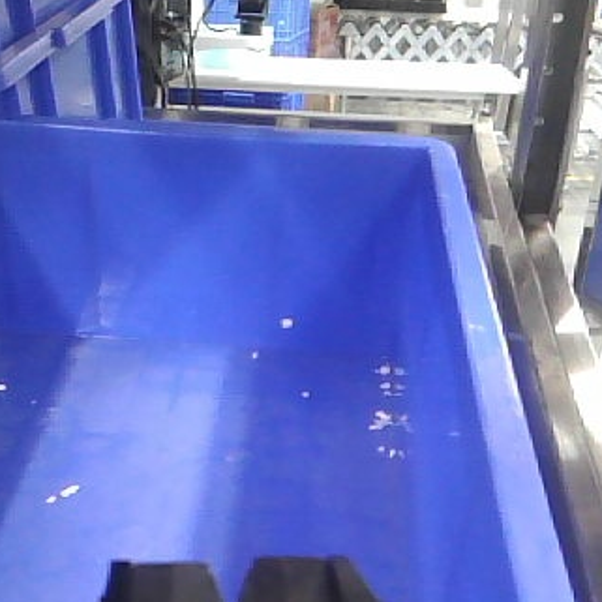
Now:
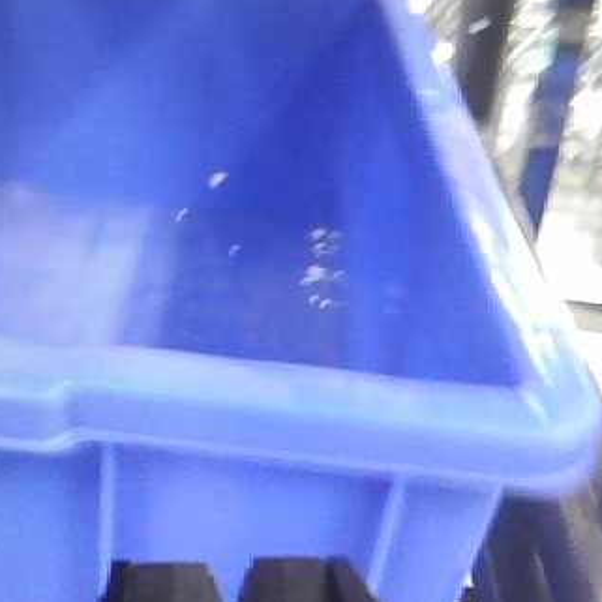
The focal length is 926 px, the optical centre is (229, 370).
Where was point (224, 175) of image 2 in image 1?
[292, 320]
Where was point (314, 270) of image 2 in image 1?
[380, 416]
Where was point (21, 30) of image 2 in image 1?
[102, 205]
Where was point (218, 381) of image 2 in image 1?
out of view
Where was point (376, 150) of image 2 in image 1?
[432, 336]
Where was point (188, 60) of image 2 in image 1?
[255, 224]
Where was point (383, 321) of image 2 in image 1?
[443, 525]
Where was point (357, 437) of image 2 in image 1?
out of view
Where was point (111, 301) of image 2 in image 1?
[193, 463]
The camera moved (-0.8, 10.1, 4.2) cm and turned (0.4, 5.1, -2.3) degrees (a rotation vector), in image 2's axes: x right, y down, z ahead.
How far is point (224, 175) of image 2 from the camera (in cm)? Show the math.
Same point in image 1: (292, 320)
Lens distortion: small
Corrected for the turn = (292, 320) rotated by (-0.4, -5.1, 2.3) degrees = (211, 327)
Parallax in y = 327 - 175 = 152 px
Pixels from centre = 327 - 370 = -43 px
Depth = (focal length * move down - pixels from centre * move ahead) / parallax = (926 * 10.1 - (-43) * 4.2) / 152 = (9352.6 - (-180.6)) / 152 = 9533.2 / 152 = 62.7 cm
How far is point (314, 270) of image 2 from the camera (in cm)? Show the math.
Same point in image 1: (380, 416)
Lens distortion: small
Corrected for the turn = (380, 416) rotated by (-0.4, -5.1, 2.3) degrees = (294, 426)
Parallax in y = 426 - 270 = 156 px
Pixels from centre = 426 - 370 = 56 px
Depth = (focal length * move down - pixels from centre * move ahead) / parallax = (926 * 10.1 - 56 * 4.2) / 156 = (9352.6 - 235.2) / 156 = 9117.4 / 156 = 58.4 cm
